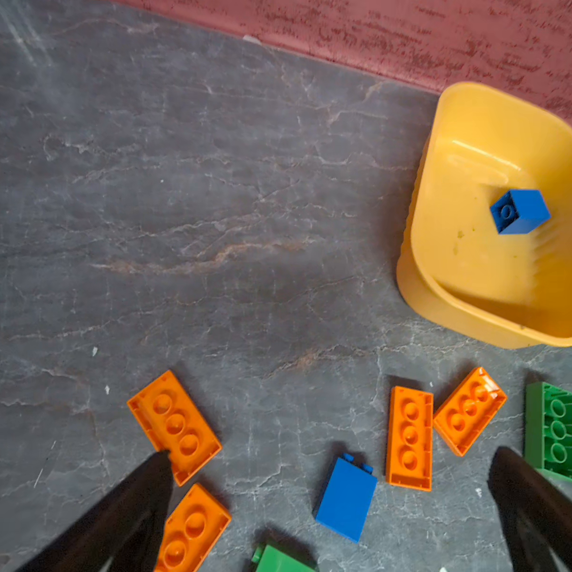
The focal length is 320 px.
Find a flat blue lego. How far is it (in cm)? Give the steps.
Location: (345, 496)
Opposite edges: (325, 489), (370, 504)
Span in the image = √((370 - 325)² + (504 - 489)²) = 47 px
True span ≈ 3.3 cm
Depth = focal length × true span / span in the image = 320 × 3.3 / 47 = 22.5 cm
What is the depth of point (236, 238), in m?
0.292
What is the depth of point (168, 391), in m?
0.226
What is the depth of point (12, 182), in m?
0.274
